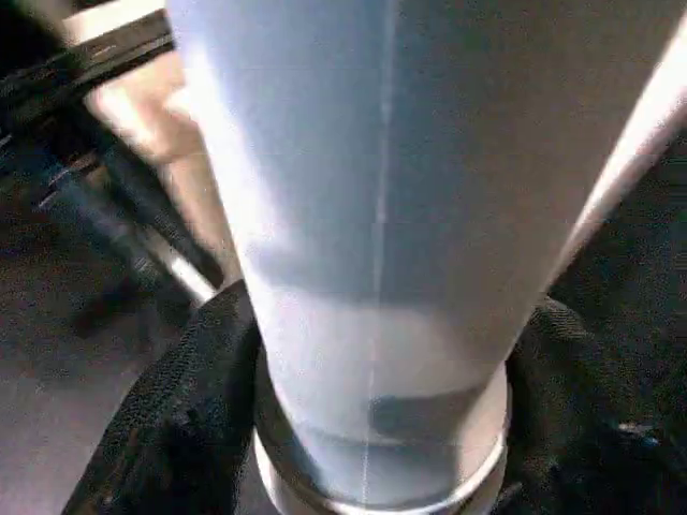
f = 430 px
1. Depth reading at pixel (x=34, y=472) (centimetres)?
Approx. 15.7 centimetres.
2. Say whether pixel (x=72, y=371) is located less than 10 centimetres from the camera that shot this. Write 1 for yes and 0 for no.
0
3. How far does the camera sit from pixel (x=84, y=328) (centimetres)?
Approx. 19.9 centimetres.
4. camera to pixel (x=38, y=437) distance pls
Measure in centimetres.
Approx. 16.6 centimetres.
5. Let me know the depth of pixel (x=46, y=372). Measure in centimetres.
Approx. 18.5 centimetres.
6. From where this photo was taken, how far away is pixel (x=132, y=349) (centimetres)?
Approx. 19.1 centimetres.
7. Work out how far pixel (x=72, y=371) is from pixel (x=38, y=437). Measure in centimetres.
Approx. 2.8 centimetres.
